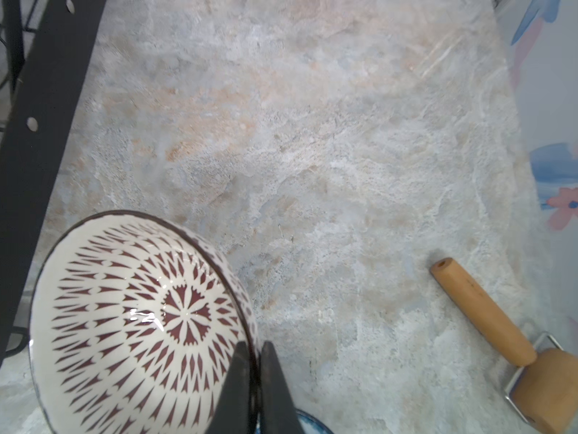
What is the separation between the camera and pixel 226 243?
0.679 ft

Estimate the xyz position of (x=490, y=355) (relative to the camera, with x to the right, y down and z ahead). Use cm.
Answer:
(18.2, 11.9, 24.9)

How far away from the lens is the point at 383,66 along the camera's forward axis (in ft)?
1.026

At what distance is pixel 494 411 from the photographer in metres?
0.237

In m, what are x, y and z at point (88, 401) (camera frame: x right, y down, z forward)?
(-0.103, 0.089, 0.111)

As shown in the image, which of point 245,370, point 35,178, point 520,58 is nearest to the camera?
point 245,370

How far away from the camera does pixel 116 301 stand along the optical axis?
0.415ft

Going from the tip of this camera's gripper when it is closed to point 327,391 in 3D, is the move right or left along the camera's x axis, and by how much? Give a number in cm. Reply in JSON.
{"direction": "right", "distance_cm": 4.2}

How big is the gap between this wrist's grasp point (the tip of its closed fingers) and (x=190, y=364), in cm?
5.7

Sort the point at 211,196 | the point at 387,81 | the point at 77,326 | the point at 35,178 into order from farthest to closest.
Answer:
1. the point at 387,81
2. the point at 211,196
3. the point at 35,178
4. the point at 77,326

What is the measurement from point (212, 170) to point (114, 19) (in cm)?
18.4

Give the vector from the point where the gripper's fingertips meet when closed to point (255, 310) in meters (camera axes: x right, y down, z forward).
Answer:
(-0.017, 0.022, 0.107)

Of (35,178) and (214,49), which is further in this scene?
(214,49)

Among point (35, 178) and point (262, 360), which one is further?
point (35, 178)

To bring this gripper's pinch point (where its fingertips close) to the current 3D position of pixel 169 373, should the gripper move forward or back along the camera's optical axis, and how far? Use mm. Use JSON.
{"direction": "forward", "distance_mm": 31}

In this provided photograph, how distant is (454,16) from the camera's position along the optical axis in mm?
376

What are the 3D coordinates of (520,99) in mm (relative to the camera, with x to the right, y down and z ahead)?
(300, -144, 364)

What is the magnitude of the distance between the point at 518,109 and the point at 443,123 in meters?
0.129

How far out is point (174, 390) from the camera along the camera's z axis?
0.397 ft

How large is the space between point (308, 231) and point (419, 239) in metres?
0.118

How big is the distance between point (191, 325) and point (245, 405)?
0.083 metres

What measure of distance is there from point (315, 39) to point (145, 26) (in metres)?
0.189

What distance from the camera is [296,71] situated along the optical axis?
0.275 meters

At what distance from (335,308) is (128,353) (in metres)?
0.161

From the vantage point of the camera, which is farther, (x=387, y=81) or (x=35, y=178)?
(x=387, y=81)

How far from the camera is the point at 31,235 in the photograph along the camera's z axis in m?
0.145

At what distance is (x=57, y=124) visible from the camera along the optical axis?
159 mm
